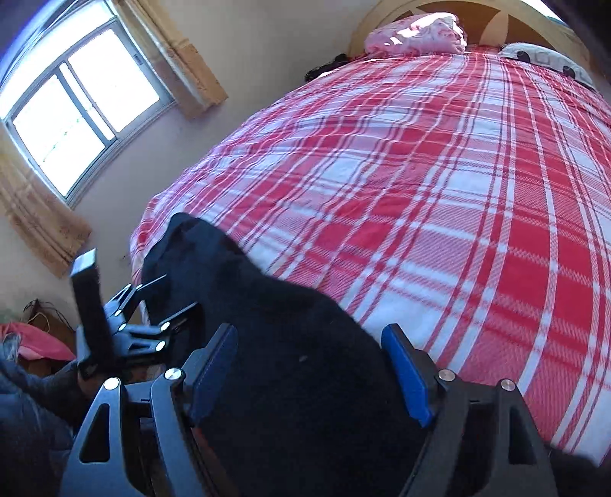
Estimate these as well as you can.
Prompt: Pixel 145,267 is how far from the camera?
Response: Maybe 328 mm.

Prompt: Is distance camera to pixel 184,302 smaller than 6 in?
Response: no

